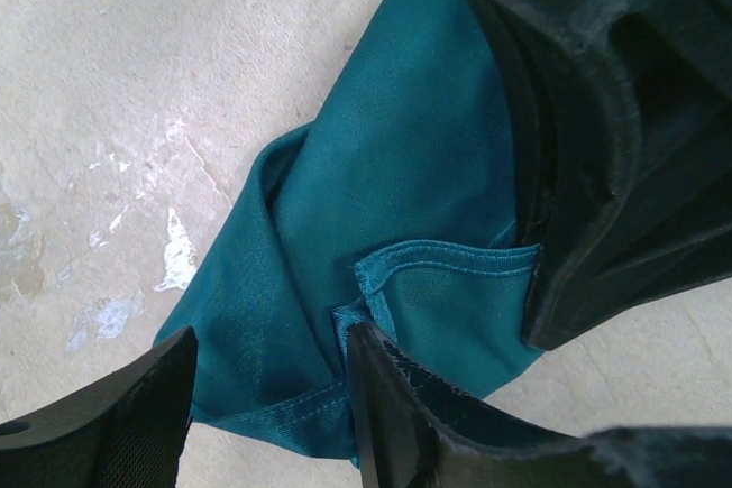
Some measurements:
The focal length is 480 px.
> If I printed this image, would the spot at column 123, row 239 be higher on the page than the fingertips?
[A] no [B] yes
B
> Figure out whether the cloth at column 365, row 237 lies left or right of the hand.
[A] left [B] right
B
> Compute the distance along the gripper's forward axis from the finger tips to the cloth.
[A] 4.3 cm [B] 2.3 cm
B
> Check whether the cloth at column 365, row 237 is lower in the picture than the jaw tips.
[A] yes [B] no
B
